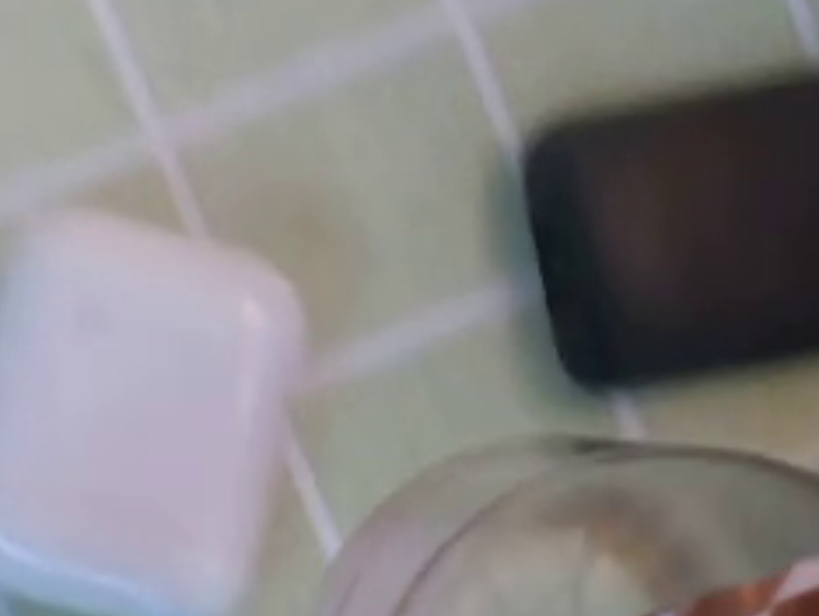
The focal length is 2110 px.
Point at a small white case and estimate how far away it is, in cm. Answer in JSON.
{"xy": [141, 348], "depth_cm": 28.4}
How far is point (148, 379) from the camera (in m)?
0.284
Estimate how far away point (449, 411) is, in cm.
30.8
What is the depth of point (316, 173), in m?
0.307
